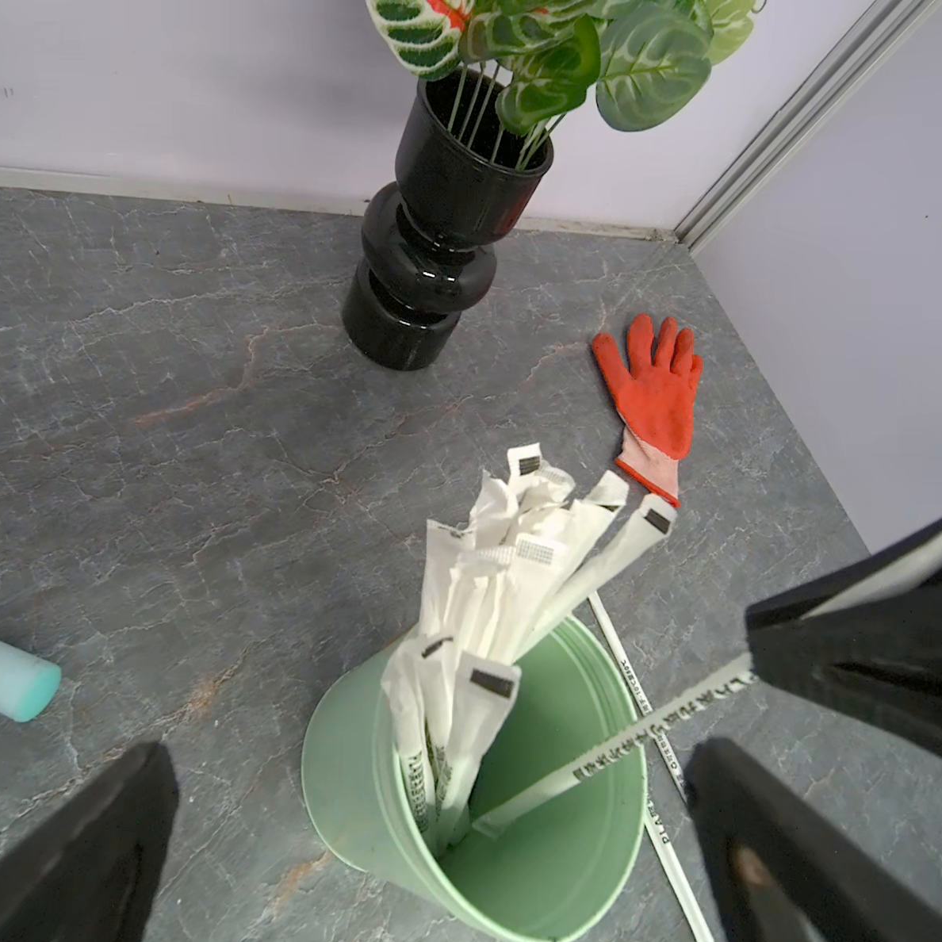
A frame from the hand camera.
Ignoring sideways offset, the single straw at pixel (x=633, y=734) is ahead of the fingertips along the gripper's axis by 5 cm.
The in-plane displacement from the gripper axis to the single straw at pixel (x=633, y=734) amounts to 7 cm to the right and 5 cm down.
